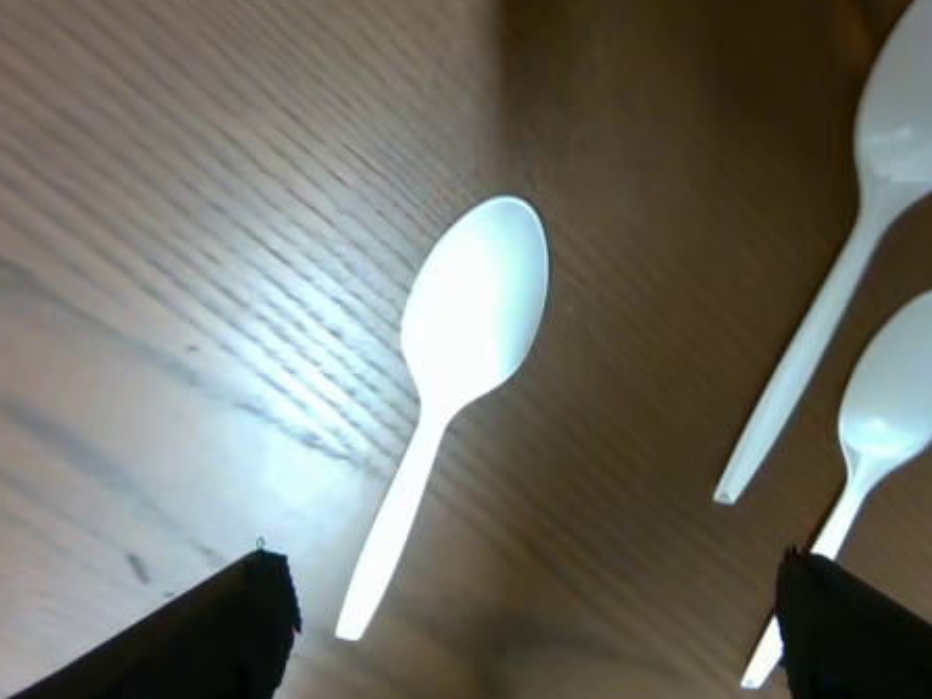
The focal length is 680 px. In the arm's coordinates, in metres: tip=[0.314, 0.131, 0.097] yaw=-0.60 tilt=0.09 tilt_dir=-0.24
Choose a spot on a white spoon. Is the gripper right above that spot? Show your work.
White spoon: pixel (478, 288)
Where the gripper would land: (495, 309)
Offset right in the picture ≈ -0.005 m
Offset up in the picture ≈ 0.007 m
Picture right, in the arm's axes = (cos(yaw), sin(yaw)) = (cos(-0.60), sin(-0.60)) = (0.825, -0.565)
Picture up, in the arm's axes = (-sin(yaw), cos(yaw)) = (0.565, 0.825)
Move = offset right · picture right + offset up · picture up = -0.005 · (0.825, -0.565) + 0.007 · (0.565, 0.825) = (0.000, 0.009) m
Target = tip + move = (0.314, 0.131) + (0.000, 0.009) = (0.314, 0.140) m
Length of the move = √(0.000² + 0.009²) = 0.009 m
Lined up (within 0.02 m)? 0.009 < 0.02, so yes
